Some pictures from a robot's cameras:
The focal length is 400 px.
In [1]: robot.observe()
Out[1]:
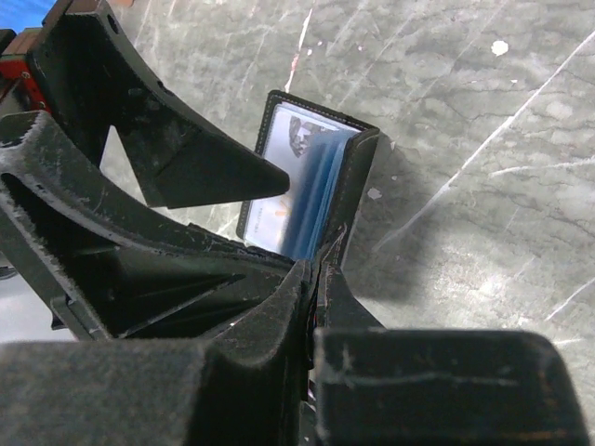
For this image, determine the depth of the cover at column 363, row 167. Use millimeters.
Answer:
221 mm
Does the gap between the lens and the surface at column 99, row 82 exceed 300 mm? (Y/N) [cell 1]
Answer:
N
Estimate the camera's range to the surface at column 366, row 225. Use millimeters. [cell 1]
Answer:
231 mm
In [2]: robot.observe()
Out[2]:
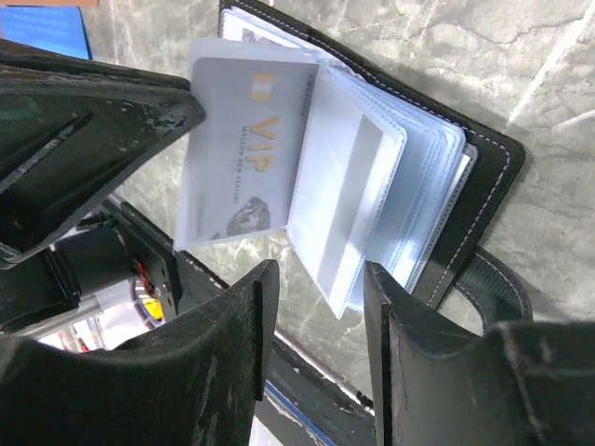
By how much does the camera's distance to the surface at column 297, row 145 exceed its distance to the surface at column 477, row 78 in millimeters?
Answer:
56 mm
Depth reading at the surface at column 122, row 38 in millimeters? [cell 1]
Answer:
176 mm
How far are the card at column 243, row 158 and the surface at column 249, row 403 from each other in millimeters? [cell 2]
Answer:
99 mm
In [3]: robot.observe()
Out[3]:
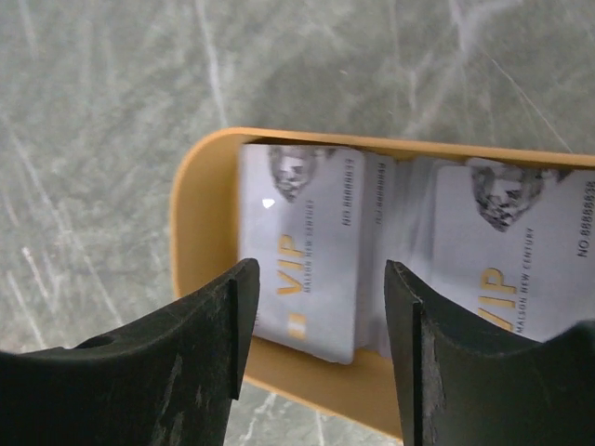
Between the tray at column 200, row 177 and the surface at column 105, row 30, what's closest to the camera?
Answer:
the tray at column 200, row 177
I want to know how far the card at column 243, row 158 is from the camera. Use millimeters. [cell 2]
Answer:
170 mm
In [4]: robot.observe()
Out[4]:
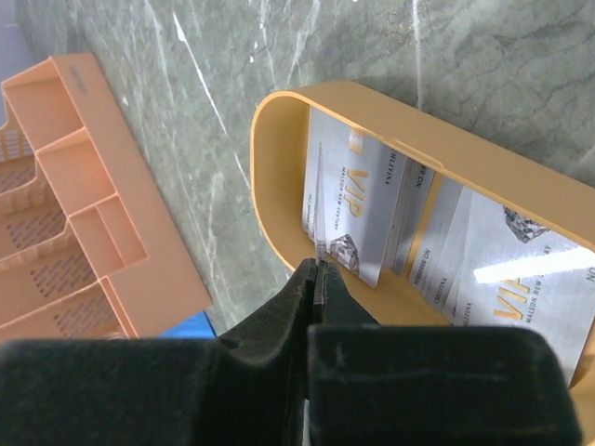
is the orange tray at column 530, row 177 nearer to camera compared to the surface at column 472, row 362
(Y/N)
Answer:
N
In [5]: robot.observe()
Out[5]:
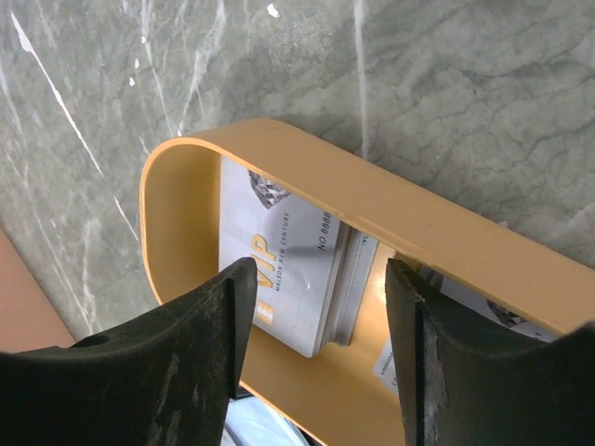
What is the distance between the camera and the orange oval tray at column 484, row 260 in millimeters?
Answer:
100 mm
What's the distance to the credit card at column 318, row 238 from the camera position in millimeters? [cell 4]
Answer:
232 mm
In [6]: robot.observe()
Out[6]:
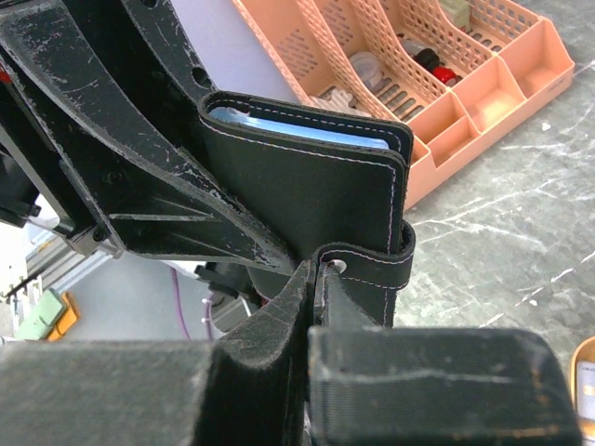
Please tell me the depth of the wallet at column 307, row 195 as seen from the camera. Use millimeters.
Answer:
133 mm
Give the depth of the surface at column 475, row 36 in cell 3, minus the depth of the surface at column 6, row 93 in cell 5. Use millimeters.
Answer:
-142 mm
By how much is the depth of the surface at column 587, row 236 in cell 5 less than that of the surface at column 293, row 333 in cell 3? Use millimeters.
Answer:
62 mm
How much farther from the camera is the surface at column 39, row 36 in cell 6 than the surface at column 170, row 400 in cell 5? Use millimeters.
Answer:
51 mm
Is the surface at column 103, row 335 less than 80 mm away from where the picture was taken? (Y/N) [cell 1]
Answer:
N
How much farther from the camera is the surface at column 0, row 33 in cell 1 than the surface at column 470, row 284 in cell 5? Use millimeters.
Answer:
53 mm
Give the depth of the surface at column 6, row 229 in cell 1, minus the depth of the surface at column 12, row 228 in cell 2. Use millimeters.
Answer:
-22 mm
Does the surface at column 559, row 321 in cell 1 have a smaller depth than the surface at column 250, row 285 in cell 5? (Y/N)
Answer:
N
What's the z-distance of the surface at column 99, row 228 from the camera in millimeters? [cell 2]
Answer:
435 mm
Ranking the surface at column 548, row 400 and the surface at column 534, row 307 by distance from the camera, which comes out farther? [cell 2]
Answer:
the surface at column 534, row 307
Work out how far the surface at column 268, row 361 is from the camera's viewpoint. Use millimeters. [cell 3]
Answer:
174 mm
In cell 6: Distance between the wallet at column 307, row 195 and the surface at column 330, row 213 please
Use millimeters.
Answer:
10 mm
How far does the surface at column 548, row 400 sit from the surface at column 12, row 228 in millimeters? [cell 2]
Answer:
163 mm
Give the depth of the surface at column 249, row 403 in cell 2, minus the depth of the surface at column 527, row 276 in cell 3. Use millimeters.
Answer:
-32 mm
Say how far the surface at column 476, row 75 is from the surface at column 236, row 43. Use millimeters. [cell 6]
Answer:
374 mm
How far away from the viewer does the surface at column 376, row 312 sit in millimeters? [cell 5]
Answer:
166 mm
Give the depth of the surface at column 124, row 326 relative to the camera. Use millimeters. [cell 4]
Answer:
496 mm
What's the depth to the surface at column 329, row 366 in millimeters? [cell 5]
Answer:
182 mm
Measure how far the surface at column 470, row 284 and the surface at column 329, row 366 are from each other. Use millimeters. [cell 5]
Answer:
107 mm
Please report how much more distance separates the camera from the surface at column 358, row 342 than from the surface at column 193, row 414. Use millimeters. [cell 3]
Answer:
81 mm
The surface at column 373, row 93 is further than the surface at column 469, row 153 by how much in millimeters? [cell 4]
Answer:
42 mm
